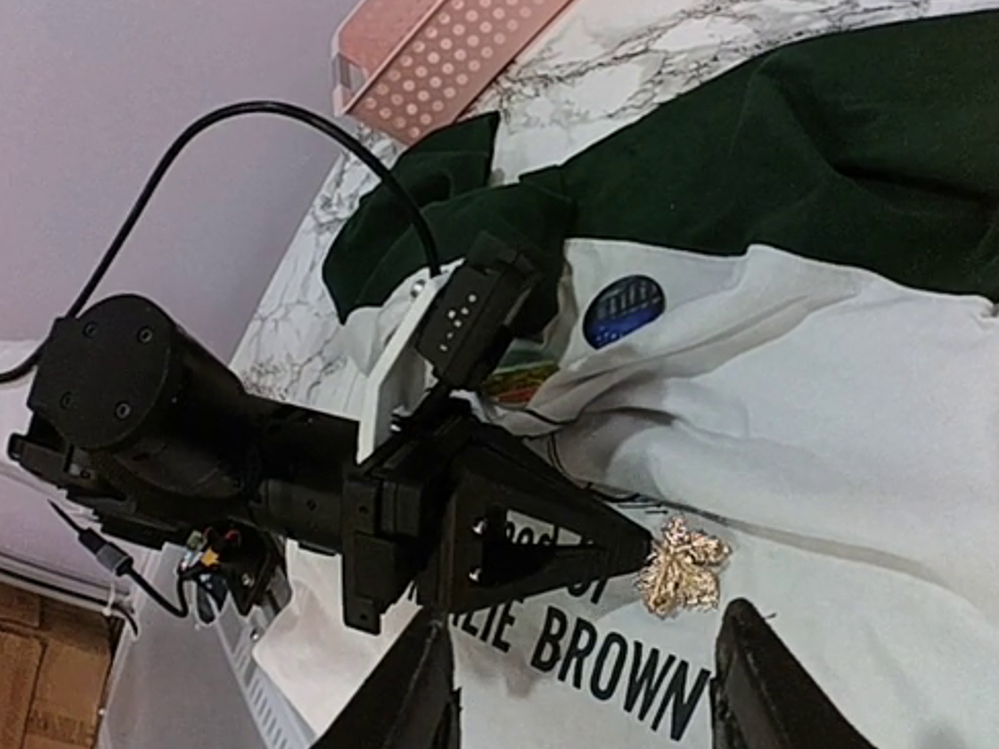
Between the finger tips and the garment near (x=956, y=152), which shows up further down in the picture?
the finger tips

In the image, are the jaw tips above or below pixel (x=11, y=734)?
above

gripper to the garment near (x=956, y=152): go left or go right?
right

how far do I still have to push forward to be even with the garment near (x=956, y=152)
17.6 cm

